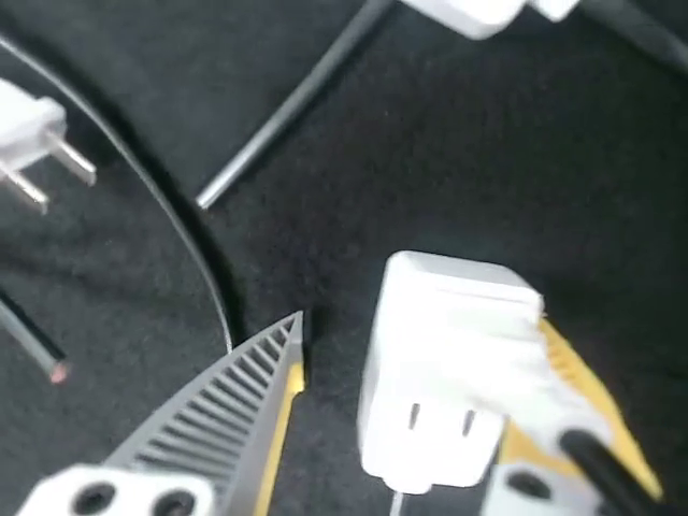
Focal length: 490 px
Seen from the camera, pixel (546, 80) lies at a depth of 102 millimeters.
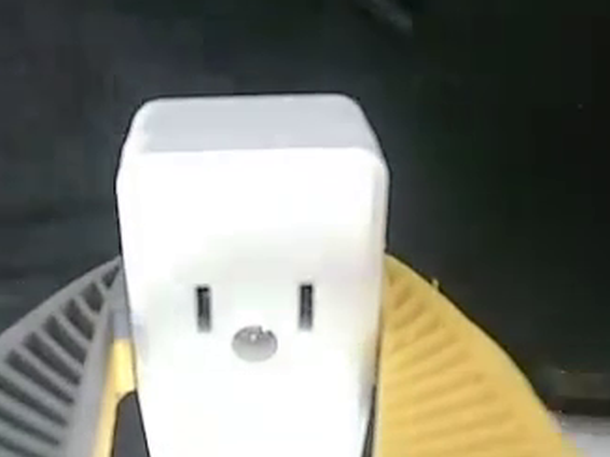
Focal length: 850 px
Seen from the camera, the white outlet socket near (252, 258) lies at a depth of 108 millimeters.
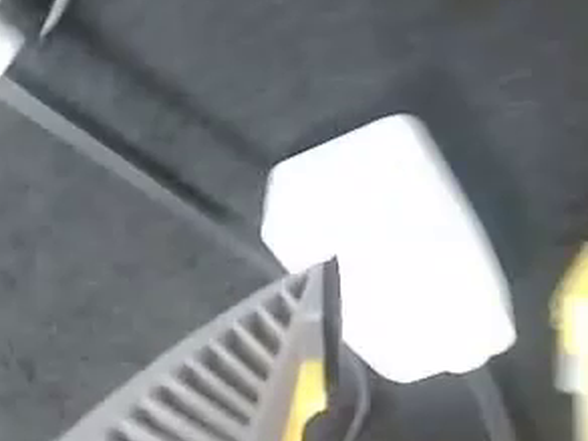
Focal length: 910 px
Seen from the camera, the small white corded block near (385, 252) lies at a depth of 168 millimeters.
